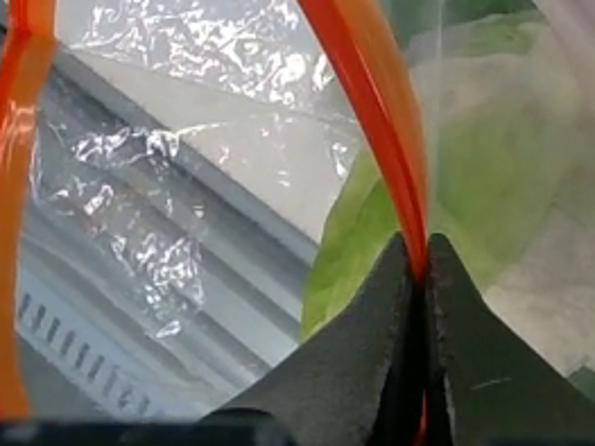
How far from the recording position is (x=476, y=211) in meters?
0.196

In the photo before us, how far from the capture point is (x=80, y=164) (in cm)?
46.5

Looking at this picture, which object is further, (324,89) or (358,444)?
(324,89)

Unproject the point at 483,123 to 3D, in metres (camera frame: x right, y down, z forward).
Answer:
(0.044, -0.023, 0.205)

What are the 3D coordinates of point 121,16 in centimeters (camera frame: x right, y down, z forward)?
(-8.2, -9.7, 43.0)

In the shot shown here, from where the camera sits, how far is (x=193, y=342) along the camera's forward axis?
45.5 cm

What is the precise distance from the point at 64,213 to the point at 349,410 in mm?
412

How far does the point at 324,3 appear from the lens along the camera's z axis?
13.4 centimetres

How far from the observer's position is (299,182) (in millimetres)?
405

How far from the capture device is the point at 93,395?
1.631 ft

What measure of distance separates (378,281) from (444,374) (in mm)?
39

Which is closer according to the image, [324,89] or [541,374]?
[541,374]

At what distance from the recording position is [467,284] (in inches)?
5.16

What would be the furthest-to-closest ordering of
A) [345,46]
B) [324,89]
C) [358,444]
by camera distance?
1. [324,89]
2. [345,46]
3. [358,444]

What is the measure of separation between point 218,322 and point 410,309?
12.96 inches

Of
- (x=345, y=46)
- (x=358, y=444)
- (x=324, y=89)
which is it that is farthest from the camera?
(x=324, y=89)

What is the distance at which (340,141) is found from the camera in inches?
15.33

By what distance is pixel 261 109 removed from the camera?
0.405 meters

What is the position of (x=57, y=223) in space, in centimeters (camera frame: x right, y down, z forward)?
(-12.3, 0.0, 48.2)

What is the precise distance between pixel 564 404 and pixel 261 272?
1.125 feet

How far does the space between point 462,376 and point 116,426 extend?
63 millimetres

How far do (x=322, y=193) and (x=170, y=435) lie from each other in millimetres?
365
